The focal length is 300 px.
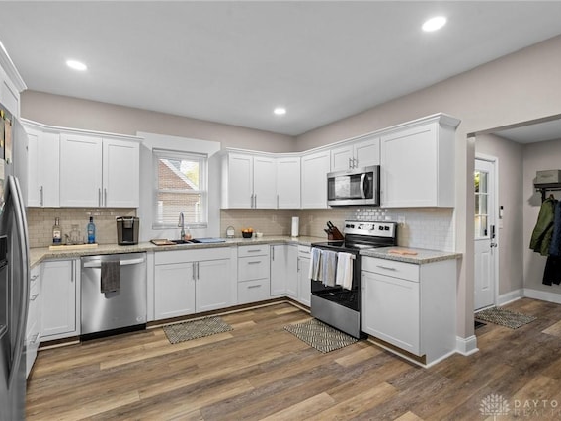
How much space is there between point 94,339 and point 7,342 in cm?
220

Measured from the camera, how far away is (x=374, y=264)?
3078 mm

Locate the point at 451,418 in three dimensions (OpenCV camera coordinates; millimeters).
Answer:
(1136, 1381, 2032)

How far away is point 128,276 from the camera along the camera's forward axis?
333cm

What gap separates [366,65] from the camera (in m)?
2.87

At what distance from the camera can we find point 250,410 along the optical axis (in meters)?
2.08

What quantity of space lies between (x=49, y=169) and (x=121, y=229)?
98cm

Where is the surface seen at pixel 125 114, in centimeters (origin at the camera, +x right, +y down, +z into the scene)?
(-203, -127, 392)

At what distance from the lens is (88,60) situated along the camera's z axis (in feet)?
8.91

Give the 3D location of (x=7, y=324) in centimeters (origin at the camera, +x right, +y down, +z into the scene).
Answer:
(-120, 50, 130)

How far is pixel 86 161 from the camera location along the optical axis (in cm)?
342

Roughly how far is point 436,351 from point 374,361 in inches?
22.7

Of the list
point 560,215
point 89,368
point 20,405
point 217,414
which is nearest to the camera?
point 20,405

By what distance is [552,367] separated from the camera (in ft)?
8.94

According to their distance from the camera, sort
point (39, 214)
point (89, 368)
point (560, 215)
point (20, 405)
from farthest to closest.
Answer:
point (560, 215) > point (39, 214) > point (89, 368) > point (20, 405)

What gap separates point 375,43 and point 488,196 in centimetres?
318

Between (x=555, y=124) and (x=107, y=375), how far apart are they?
574 cm

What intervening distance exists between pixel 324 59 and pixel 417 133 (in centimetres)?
119

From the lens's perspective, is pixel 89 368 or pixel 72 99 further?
pixel 72 99

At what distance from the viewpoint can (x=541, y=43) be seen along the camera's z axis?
2.45 metres

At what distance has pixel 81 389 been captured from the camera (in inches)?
90.0

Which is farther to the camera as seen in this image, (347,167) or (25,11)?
(347,167)

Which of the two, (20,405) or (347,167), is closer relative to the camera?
(20,405)
